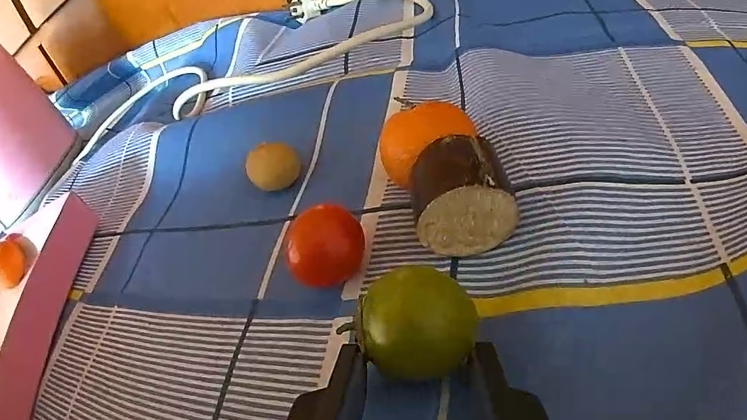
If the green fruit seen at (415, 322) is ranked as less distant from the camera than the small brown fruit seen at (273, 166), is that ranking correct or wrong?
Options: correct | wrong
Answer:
correct
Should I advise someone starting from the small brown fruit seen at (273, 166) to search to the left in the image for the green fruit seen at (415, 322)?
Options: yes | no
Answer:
no
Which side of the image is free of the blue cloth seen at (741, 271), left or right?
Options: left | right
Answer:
left
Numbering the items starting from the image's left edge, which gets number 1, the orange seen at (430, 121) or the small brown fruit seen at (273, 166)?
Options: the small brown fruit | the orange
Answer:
the small brown fruit
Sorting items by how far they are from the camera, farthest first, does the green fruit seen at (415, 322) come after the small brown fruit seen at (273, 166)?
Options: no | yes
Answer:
yes
